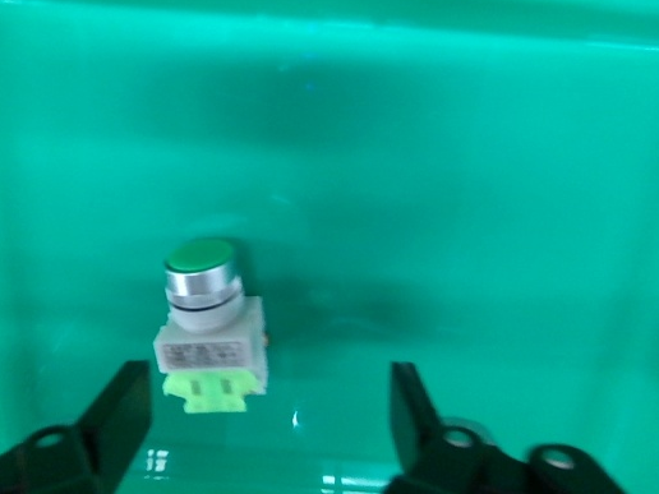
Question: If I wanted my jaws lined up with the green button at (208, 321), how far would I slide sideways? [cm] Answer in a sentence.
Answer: The horizontal offset in the image from the tool tip to the green button at (208, 321) is 2.4 centimetres to the left.

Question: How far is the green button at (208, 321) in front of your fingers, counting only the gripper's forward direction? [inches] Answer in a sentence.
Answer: The along-axis distance from the fingertips to the green button at (208, 321) works out to 0.8 inches.

